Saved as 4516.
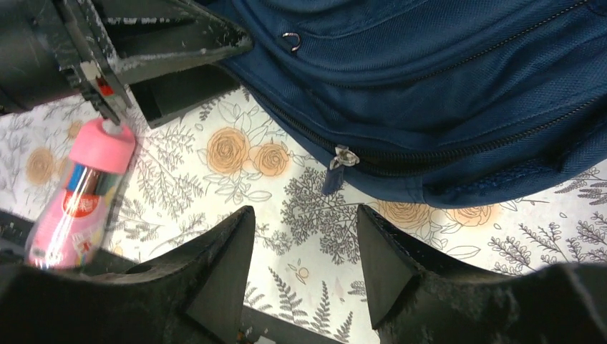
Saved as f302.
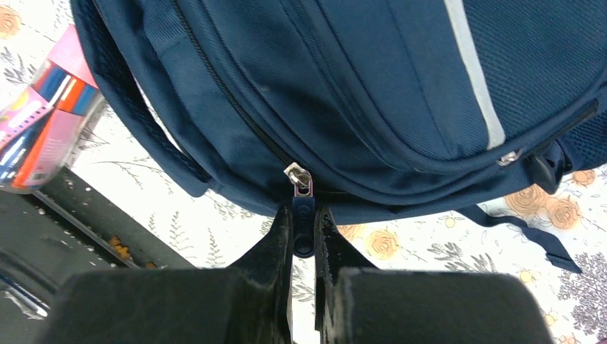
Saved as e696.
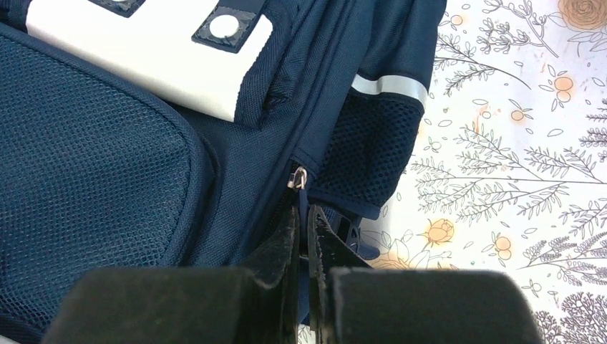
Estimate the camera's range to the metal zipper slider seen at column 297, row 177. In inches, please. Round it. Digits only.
5

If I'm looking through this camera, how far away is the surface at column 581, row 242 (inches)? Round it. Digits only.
9

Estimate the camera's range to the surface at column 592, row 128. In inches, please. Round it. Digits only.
9

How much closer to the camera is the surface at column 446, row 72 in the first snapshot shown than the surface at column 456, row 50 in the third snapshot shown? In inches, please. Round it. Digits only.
4

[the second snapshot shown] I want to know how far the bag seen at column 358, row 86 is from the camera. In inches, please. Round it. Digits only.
5

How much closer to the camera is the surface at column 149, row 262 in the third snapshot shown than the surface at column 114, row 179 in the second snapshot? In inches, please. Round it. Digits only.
5

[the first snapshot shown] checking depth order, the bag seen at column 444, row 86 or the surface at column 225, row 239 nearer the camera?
surface at column 225, row 239

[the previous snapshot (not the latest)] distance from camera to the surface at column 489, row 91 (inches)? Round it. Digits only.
5

